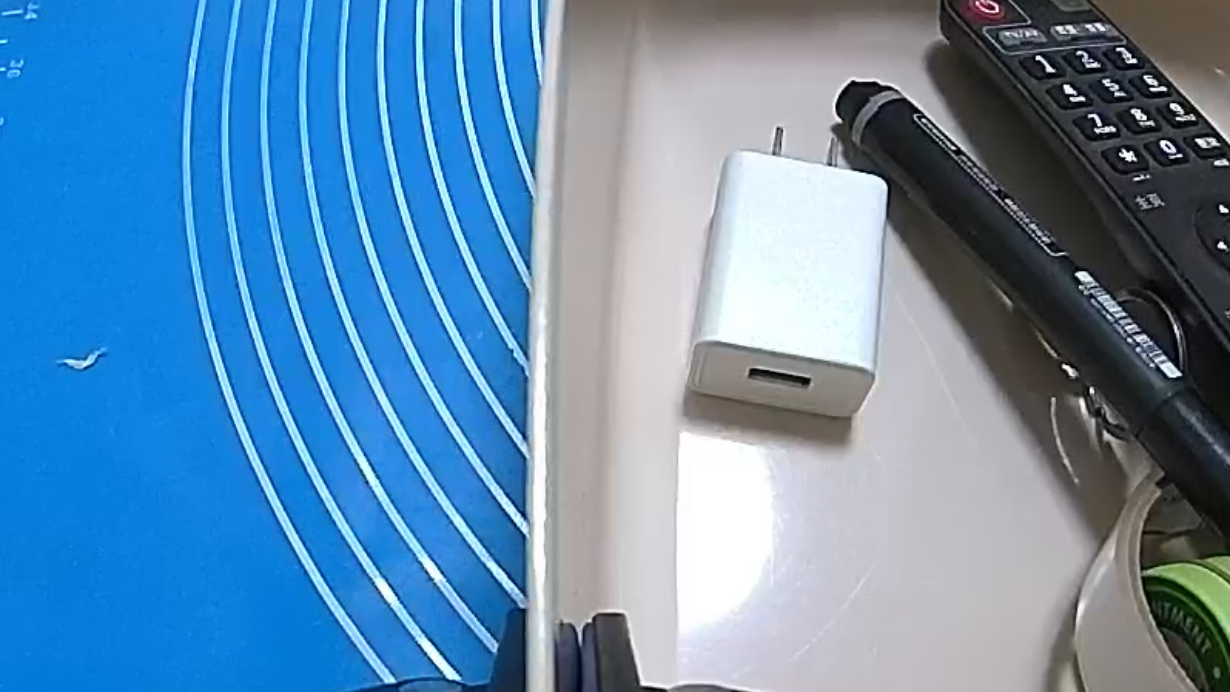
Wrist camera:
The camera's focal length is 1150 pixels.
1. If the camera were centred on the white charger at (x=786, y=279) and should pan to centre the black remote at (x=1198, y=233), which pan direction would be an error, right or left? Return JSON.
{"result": "left"}
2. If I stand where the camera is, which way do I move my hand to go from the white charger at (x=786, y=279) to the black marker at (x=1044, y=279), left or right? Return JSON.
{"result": "right"}
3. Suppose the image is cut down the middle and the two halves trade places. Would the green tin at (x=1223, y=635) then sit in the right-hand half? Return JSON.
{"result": "no"}
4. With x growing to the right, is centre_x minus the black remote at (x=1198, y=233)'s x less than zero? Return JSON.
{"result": "yes"}
